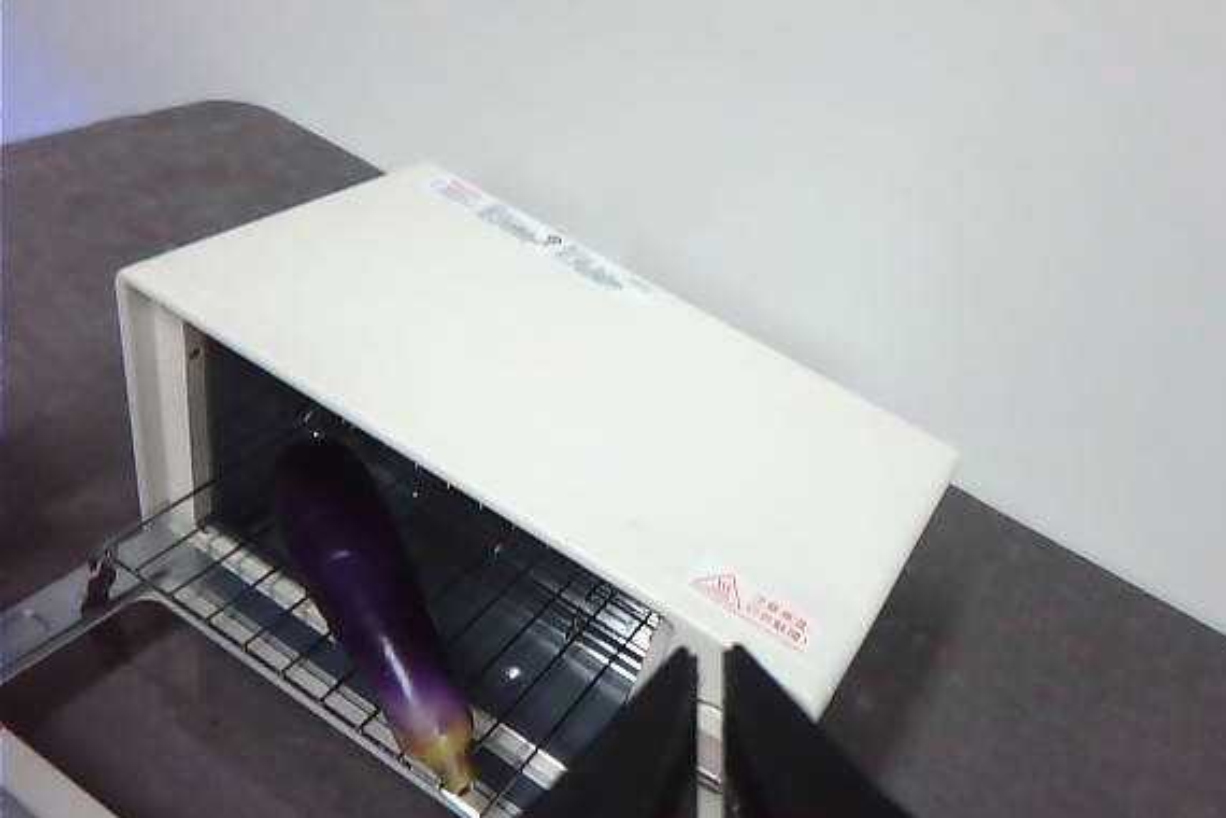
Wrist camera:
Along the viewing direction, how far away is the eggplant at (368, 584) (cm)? That's 44.0 centimeters.
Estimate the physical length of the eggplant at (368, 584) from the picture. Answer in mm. Somewhere around 190 millimeters.
